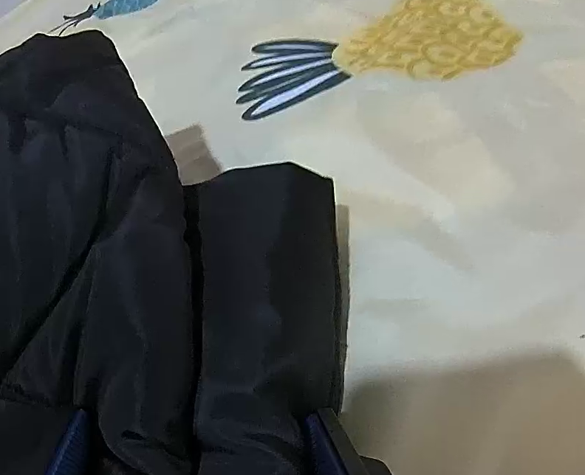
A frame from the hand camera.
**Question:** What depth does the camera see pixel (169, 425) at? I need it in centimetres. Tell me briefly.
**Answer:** From the lens, pixel (169, 425) is about 9 centimetres away.

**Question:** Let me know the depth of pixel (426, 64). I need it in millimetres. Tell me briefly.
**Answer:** Relative to the camera, pixel (426, 64) sits at a depth of 236 millimetres.

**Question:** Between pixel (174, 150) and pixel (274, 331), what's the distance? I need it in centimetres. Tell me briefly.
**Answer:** Between pixel (174, 150) and pixel (274, 331), the distance is 17 centimetres.

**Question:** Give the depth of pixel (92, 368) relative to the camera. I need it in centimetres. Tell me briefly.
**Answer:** The camera sees pixel (92, 368) at a depth of 10 centimetres.

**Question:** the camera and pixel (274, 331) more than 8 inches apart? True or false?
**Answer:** False.

